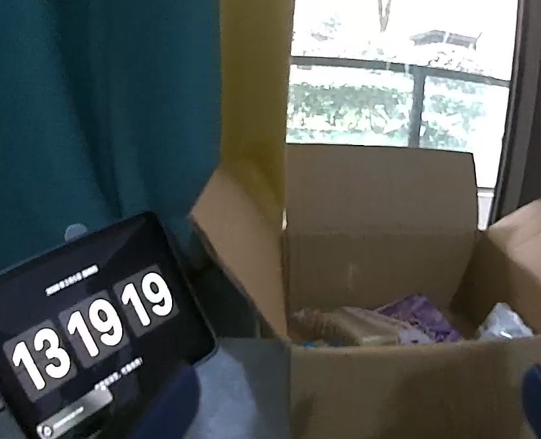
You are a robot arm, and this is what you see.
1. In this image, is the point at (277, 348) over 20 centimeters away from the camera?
Yes.
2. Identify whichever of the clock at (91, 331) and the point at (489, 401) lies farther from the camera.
clock at (91, 331)
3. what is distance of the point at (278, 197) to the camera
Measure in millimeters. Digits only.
482
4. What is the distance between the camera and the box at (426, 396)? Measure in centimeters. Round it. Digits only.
27
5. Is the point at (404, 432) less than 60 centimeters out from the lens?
Yes.
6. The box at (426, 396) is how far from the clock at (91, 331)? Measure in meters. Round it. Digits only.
0.32
